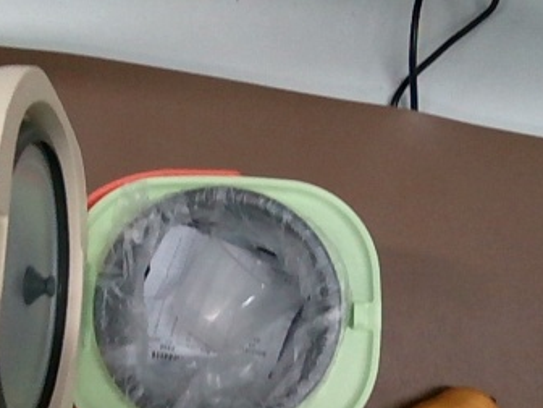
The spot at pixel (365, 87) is 0.0 in above the table.
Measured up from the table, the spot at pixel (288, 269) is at 7.3 in.
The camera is 20.9 in above the table.
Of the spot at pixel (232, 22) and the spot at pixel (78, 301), the spot at pixel (78, 301) is higher.
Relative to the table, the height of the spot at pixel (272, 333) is 7.2 in.
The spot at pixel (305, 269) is 7.3 in above the table.
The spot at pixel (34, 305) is 8.5 in above the table.
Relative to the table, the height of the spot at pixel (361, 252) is 7.0 in.
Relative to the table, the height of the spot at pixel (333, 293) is 7.3 in.
